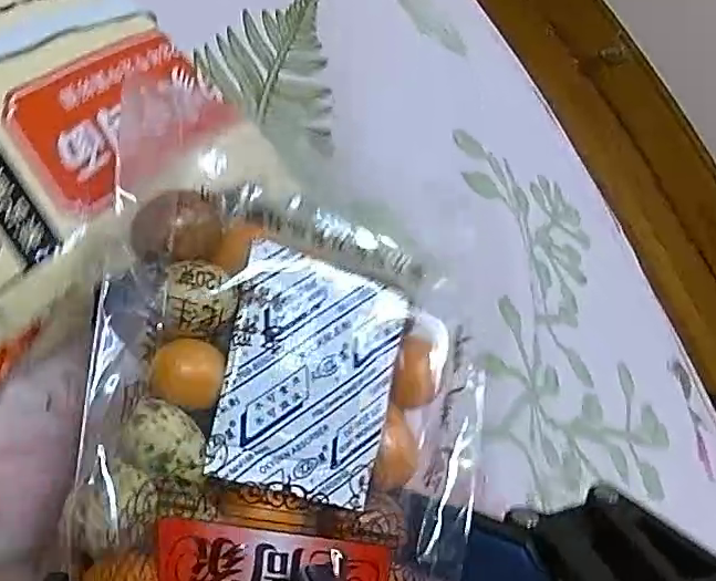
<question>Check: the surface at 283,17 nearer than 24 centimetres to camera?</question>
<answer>no</answer>
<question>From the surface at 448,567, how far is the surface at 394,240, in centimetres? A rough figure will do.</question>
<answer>14 centimetres or so.</answer>
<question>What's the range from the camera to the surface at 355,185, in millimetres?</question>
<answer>294 millimetres from the camera.</answer>
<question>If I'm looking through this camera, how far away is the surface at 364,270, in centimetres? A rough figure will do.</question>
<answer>Approximately 17 centimetres.</answer>
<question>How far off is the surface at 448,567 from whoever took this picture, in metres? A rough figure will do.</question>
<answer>Estimated at 0.18 metres.</answer>
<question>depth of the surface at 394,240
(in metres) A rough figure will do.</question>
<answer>I'd say 0.29 metres.</answer>
